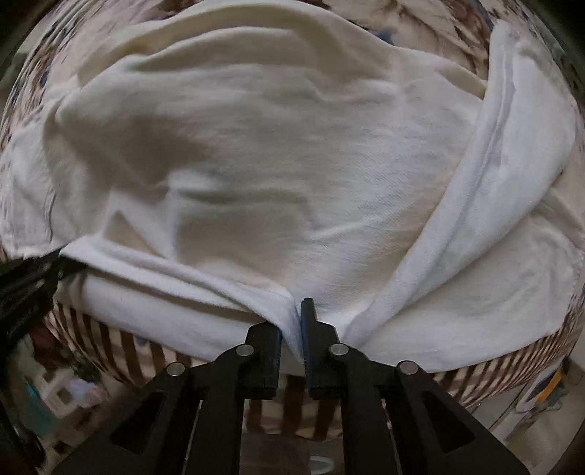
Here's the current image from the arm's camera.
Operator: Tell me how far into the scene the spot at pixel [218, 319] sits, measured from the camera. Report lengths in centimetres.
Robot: 11.6 cm.
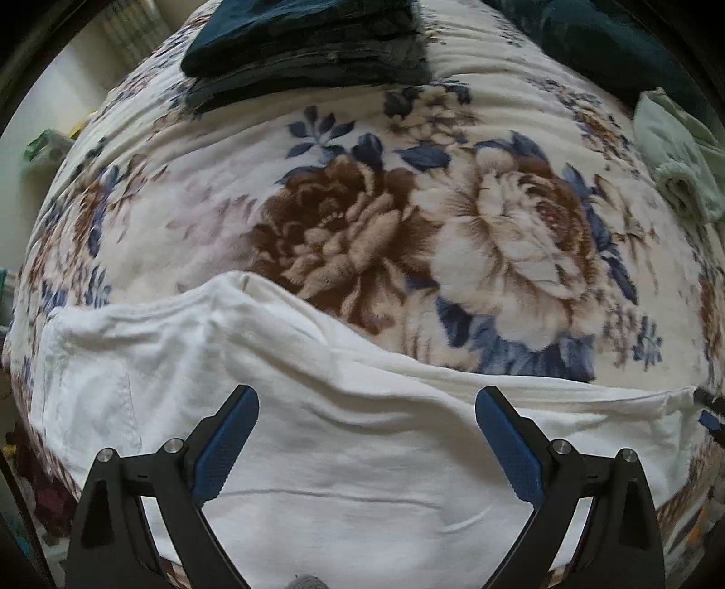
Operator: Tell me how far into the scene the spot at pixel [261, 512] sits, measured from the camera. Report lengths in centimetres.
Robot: 13.7 cm.
